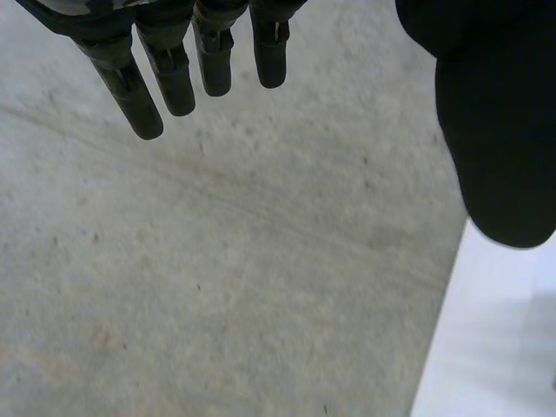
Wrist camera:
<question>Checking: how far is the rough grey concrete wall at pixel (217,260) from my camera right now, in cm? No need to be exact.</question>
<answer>I'd estimate 49 cm.</answer>
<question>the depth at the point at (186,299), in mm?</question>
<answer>Depth: 471 mm.</answer>
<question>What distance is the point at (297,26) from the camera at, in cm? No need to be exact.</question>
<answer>Its depth is about 60 cm.</answer>
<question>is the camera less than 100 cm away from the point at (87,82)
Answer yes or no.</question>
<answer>Yes.</answer>
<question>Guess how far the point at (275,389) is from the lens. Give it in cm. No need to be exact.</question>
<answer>Approximately 44 cm.</answer>
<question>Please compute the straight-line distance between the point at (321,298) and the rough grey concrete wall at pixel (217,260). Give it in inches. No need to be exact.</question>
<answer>My estimate is 6 in.</answer>
